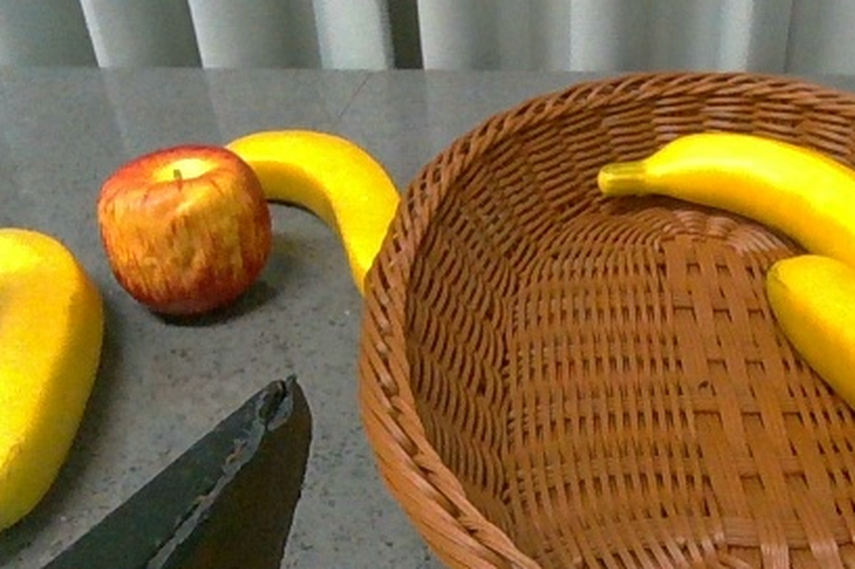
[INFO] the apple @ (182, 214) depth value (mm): 346
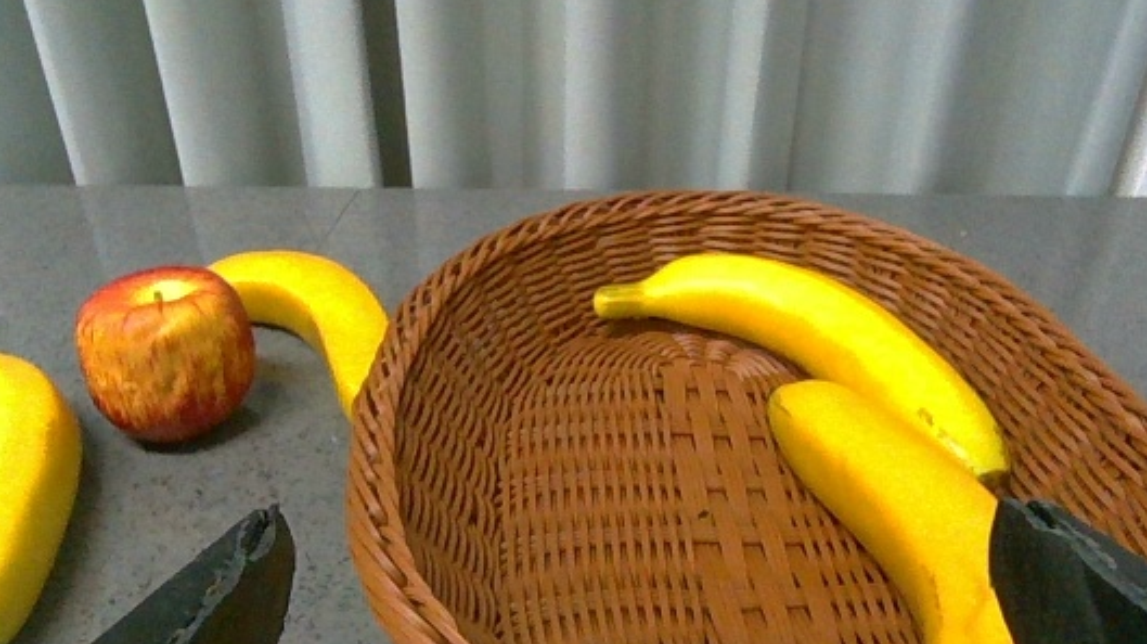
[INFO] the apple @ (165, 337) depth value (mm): 347
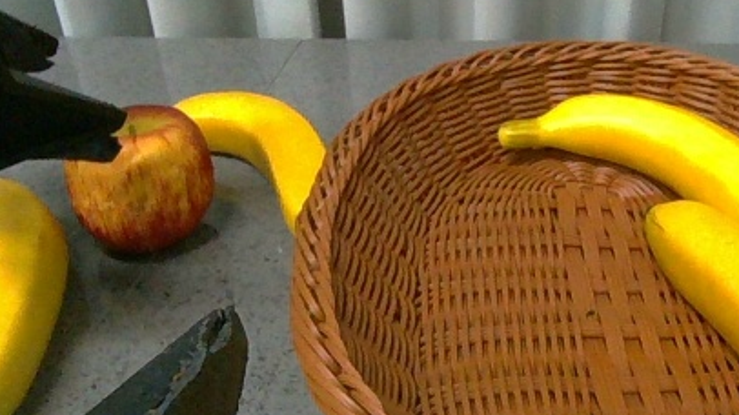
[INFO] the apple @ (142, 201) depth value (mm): 347
